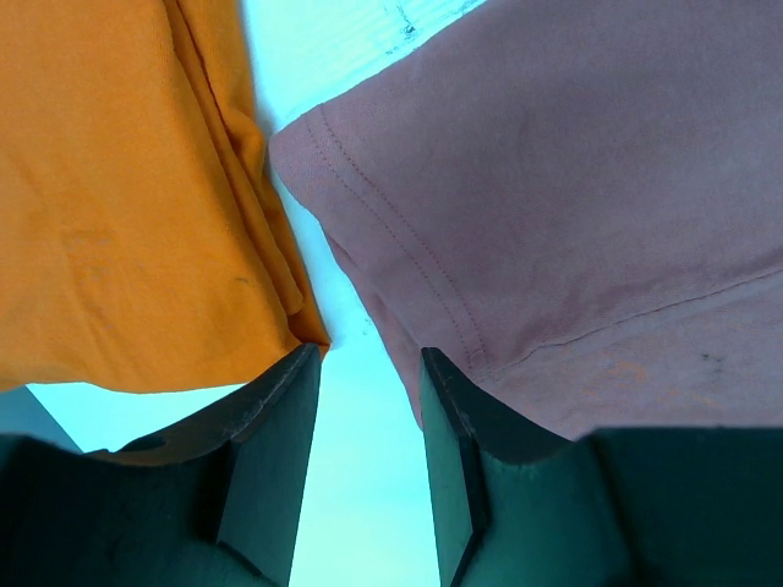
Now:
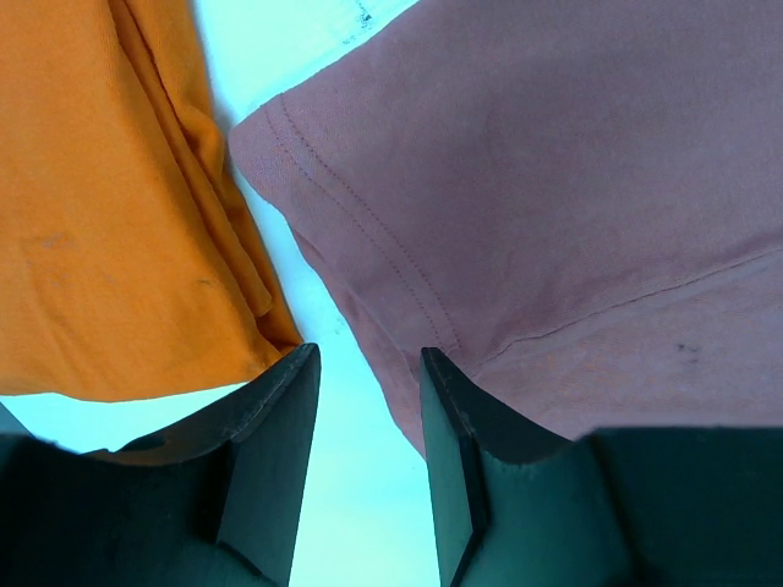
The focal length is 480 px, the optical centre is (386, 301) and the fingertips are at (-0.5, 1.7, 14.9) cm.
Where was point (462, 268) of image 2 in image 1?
[488, 275]
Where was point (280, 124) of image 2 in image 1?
[320, 133]
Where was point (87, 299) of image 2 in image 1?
[124, 292]
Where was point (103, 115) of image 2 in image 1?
[154, 117]
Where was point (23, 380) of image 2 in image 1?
[57, 369]
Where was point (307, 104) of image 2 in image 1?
[347, 114]
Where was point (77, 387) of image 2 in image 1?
[110, 377]
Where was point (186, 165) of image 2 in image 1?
[230, 167]
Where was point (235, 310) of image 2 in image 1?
[269, 307]
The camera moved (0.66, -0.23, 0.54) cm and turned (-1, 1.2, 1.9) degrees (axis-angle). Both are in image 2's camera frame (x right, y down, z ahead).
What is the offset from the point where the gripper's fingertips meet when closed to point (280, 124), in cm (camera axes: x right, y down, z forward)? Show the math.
In image 1: (320, 133)
Lens distortion: small
With the camera's turn undone = (320, 133) rotated by (1, -1.2, -1.9) degrees = (304, 125)
Disparity in x = 304 − 280 = 24 px
Pixels from centre = 304 − 386 = -82 px
Depth = (focal length × move right − pixels from centre × move ahead) / disparity = (480 × 0.66 − (-82) × 0.54) / 24 = (316.8 − (-44.28)) / 24 = 361.08 / 24 = 15.0 cm
Right of the camera = (x − centre x) × depth / focal length = (280 − 386) × 15.0 / 480 = -3.3 cm
Down from the camera = (y − centre y) × depth / focal length = (124 − 301) × 15.0 / 480 = -5.5 cm
Offset = (right, down, depth) − fingertips = (-3.3, -5.5, 15.0) − (-0.5, 1.7, 14.9) = (-2.8, -7.2, 0.1) cm
Would closing now pinch that exact spot? no
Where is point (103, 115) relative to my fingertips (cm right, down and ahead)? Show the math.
In image 1: (154, 117)
Lens distortion: small
With the camera's turn undone = (154, 117) rotated by (1, -1.2, -1.9) degrees = (134, 113)
Disparity in x = 134 − 103 = 31 px
Pixels from centre = 134 − 386 = -252 px
Depth = (focal length × move right − pixels from centre × move ahead) / disparity = (480 × 0.66 − (-252) × 0.54) / 31 = (316.8 − (-136.08)) / 31 = 452.88 / 31 = 14.6 cm
Right of the camera ≈ -8.8 cm
Down from the camera ≈ -5.7 cm
Offset = (right, down, depth) − fingertips = (-8.8, -5.7, 14.6) − (-0.5, 1.7, 14.9) = (-8.3, -7.4, -0.3) cm
Would closing now pinch that exact spot? no
